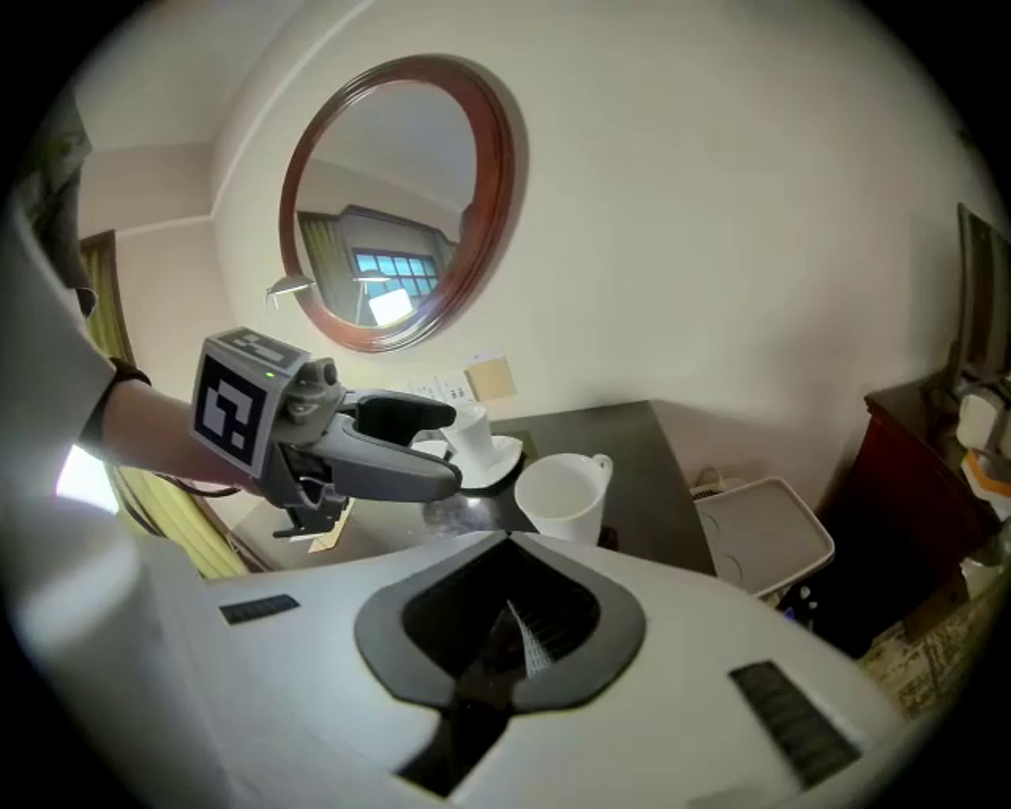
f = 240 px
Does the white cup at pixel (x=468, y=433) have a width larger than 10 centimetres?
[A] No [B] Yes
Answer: [A]
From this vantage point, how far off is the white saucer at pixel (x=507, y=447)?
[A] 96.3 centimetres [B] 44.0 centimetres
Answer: [B]
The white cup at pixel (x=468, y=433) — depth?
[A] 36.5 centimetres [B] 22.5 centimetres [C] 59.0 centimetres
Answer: [A]
